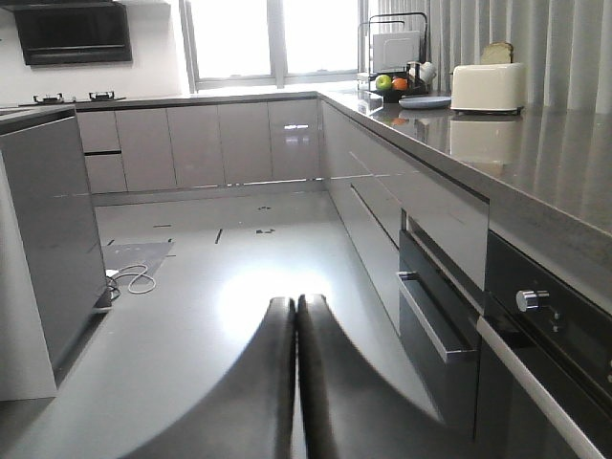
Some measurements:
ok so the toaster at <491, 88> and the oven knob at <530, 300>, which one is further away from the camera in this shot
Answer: toaster
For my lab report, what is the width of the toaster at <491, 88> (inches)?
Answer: 6
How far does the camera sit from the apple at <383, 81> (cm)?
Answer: 222
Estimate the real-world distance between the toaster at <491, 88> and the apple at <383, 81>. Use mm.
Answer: 766
